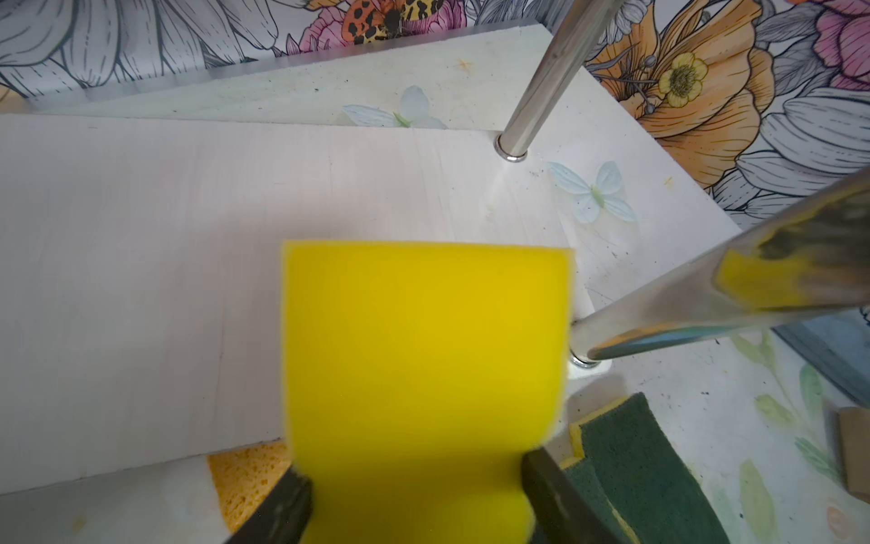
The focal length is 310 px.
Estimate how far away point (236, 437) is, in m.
0.14
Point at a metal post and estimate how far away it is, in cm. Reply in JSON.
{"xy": [514, 140], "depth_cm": 25.0}
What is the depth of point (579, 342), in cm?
19.1
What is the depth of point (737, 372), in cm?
29.8
